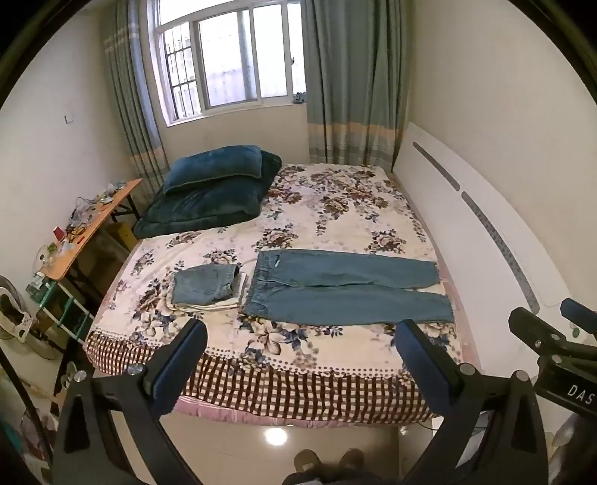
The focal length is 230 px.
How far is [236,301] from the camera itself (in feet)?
2.874

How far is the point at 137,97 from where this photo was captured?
1337 millimetres

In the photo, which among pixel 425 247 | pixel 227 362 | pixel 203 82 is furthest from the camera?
pixel 203 82

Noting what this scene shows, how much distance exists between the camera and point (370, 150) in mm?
1786

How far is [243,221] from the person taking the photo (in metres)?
1.288

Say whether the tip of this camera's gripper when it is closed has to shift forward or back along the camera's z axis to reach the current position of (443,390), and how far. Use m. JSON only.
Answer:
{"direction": "back", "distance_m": 0.063}

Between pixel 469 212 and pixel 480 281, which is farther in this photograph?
pixel 469 212

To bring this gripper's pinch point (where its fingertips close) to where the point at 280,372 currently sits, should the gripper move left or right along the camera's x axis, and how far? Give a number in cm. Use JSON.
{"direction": "left", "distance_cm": 6.5}

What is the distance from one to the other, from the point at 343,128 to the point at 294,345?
1.667 metres

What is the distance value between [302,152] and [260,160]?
655mm

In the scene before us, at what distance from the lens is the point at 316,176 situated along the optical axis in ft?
5.258

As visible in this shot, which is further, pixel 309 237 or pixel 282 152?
pixel 282 152

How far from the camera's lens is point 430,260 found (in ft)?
3.304

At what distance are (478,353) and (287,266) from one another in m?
0.924

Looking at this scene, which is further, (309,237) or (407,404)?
(309,237)

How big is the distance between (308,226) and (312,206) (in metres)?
0.185

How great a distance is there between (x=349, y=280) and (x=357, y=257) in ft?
0.496

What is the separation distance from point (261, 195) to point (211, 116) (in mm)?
1111

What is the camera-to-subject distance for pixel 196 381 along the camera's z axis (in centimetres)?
65.9

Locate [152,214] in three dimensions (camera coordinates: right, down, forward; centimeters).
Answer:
(-96.6, -26.0, 127.0)

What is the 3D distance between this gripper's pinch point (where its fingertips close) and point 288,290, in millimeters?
799

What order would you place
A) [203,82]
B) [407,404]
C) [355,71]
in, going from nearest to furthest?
[407,404]
[355,71]
[203,82]

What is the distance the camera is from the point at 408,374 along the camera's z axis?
0.638 m

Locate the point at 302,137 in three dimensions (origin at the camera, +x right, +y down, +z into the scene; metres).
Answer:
(0.024, -1.021, 1.821)

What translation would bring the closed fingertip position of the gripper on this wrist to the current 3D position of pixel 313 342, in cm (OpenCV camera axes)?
(5.0, 27.4, 63.3)

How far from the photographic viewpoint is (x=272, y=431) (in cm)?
87.8

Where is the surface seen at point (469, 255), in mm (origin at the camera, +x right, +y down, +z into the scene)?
(759, 6, 826)
